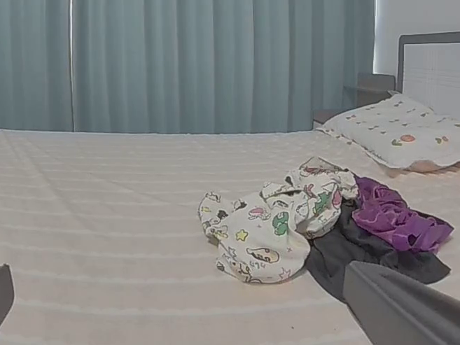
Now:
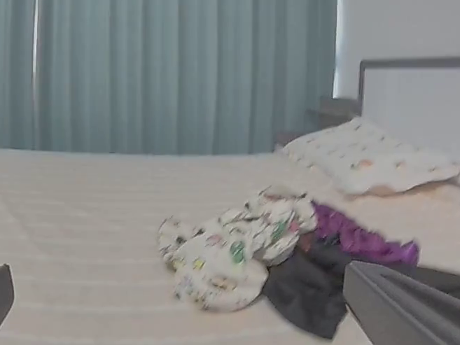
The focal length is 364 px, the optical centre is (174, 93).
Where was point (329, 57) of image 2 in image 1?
[367, 34]
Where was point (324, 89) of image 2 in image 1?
[363, 66]
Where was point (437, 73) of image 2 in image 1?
out of view
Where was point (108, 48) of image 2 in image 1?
[144, 30]
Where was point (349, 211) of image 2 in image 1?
[391, 186]
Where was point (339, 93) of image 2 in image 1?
[378, 69]
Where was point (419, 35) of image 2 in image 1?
[459, 8]
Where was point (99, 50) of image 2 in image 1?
[135, 33]
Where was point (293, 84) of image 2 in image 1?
[331, 62]
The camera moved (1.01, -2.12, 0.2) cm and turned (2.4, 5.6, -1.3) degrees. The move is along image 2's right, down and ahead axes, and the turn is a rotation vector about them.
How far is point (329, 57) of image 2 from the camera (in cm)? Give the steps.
Match in image 1: (367, 34)
Lens distortion: too large to triangulate
Depth by eye ~ 203.1 cm
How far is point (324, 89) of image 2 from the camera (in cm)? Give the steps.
Match in image 1: (363, 66)
Lens distortion: too large to triangulate
Depth by eye ~ 203.8 cm
